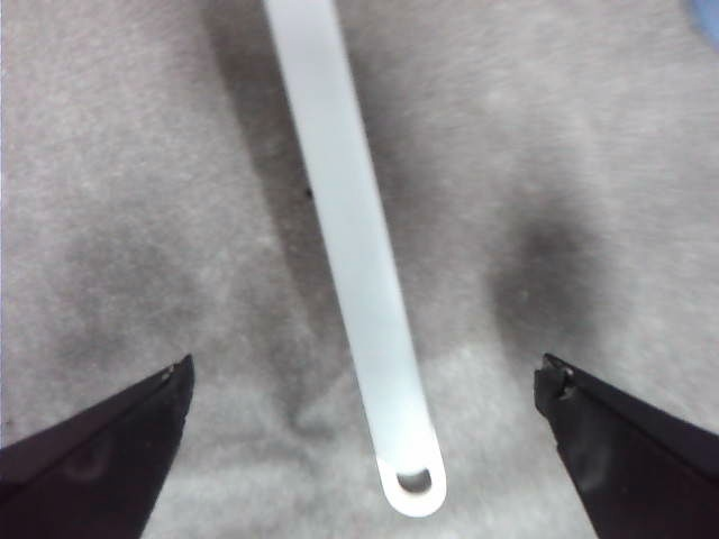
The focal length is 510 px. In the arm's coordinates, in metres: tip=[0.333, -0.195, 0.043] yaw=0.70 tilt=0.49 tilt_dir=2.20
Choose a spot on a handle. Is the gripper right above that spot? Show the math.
Handle: pixel (354, 258)
Going straight down, the gripper lands at: (365, 369)
Error right in the image: about -0.003 m
Error up in the image: about 0.032 m
Image right, in the arm's axes = (cos(yaw), sin(yaw)) = (cos(0.70), sin(0.70)) = (0.765, 0.644)
Image up, in the arm's axes = (-sin(yaw), cos(yaw)) = (-0.644, 0.765)
Move = error right * image right + error up * image up = -0.003 * (0.765, 0.644) + 0.032 * (-0.644, 0.765) = (-0.023, 0.023) m
New position = tip + move = (0.333, -0.195) + (-0.023, 0.023) = (0.310, -0.172) m
Distance to move = sqrt((-0.023)^2 + 0.023^2) = 0.033 m
Lined up (within 0.02 m)? 0.033 >= 0.02, so no
